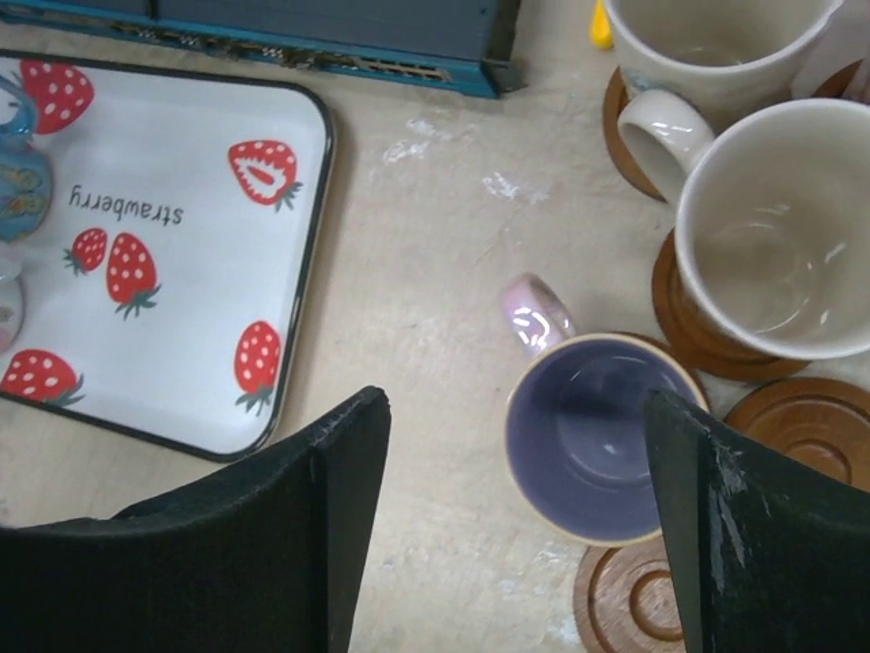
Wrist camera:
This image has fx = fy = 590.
If grasping right here misses the cream mug at (813, 197), was the gripper too far to the left or right in the camera view?
A) left B) right
A
Suppose the cream mug at (813, 197) and the purple-lined mug at (572, 441) swapped positions. From the camera's view, which side of the purple-lined mug at (572, 441) would the cream mug at (813, 197) sit on, left or right?
A) left B) right
A
If you read the image row by row starting at the bottom edge, which of the cream mug at (813, 197) or the purple-lined mug at (572, 441) comes up first?
A) the purple-lined mug B) the cream mug
A
If you crop this photo from the top edge downward, is the purple-lined mug at (572, 441) the last of the two to be cut away, compared with the cream mug at (813, 197)?
A) yes B) no
A
